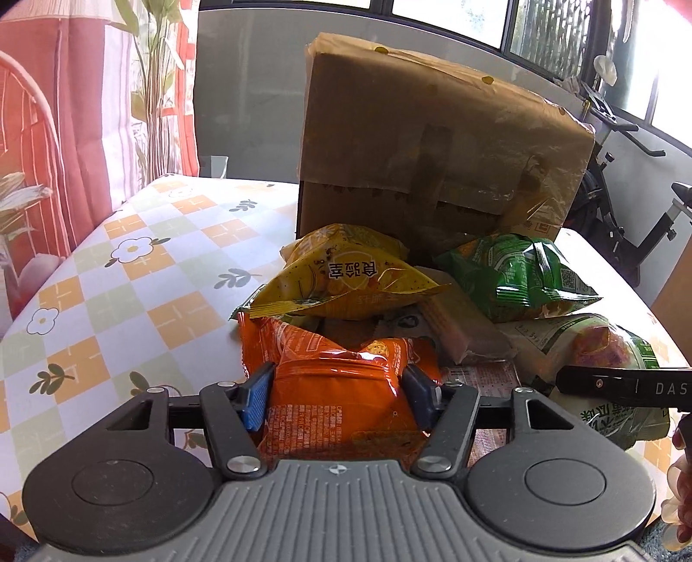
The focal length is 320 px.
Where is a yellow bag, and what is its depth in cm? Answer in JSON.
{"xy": [347, 272], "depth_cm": 22.1}
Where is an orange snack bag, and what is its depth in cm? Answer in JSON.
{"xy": [337, 403], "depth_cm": 11.7}
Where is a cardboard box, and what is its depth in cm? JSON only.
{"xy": [426, 151], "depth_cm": 25.5}
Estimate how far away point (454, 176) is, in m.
0.27
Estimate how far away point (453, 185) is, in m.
0.27
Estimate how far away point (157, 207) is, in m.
0.41
